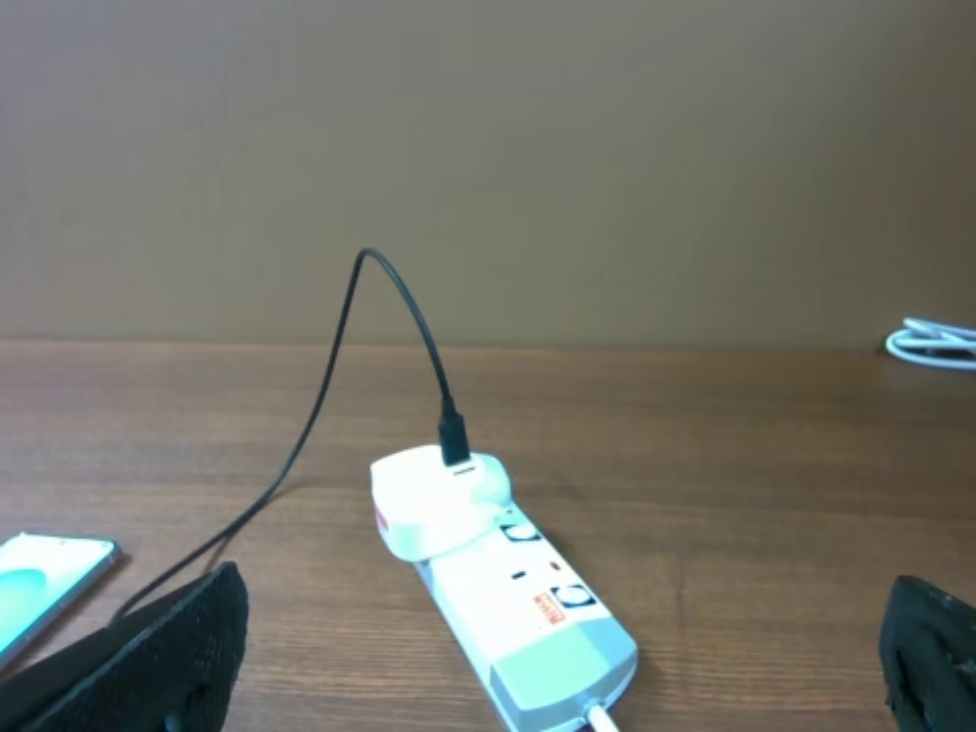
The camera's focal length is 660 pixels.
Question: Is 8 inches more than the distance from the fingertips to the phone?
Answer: No.

